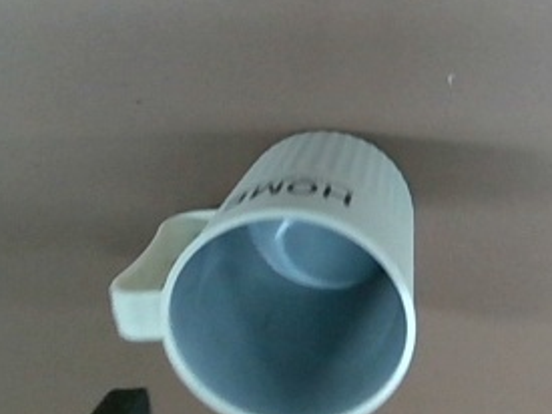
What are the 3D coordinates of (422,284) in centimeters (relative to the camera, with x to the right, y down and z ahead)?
(6.6, 3.5, 34.9)

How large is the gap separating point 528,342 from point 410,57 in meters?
0.14

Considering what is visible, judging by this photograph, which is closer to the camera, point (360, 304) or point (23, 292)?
point (360, 304)

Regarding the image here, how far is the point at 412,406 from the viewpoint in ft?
1.23

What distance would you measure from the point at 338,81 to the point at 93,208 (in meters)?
0.13

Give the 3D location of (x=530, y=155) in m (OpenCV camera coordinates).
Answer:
(0.107, -0.021, 0.316)

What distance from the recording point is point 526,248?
332 mm

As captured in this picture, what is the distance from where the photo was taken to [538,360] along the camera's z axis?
0.35 meters

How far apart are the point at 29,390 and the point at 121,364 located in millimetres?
50

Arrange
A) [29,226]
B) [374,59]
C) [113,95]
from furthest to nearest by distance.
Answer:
[29,226] → [113,95] → [374,59]

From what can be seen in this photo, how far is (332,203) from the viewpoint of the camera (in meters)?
0.26

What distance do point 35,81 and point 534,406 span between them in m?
0.27

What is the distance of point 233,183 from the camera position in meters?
0.35

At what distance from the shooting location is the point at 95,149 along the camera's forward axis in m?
0.36

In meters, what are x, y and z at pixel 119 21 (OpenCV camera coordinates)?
(-0.064, -0.077, 0.331)

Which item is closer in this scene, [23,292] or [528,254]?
[528,254]

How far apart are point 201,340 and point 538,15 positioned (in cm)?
17.7

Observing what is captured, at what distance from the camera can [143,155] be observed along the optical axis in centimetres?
35.2

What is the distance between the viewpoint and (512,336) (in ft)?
1.15

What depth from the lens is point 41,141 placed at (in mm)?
360

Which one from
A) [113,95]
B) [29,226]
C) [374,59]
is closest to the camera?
[374,59]

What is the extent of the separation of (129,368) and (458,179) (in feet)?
0.60

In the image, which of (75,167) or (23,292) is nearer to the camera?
(75,167)
